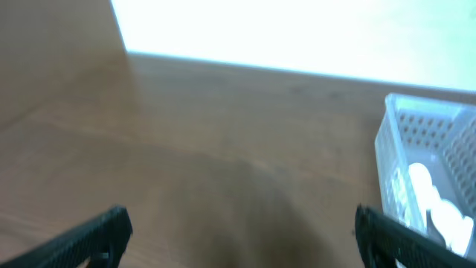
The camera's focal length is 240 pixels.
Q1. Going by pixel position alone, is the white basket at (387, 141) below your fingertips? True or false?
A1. False

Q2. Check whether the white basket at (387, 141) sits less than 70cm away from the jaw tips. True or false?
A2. True

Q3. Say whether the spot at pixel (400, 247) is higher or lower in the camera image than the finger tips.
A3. Lower

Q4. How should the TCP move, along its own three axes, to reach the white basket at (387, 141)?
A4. Right 21.3cm / down 9.0cm / forward 23.7cm

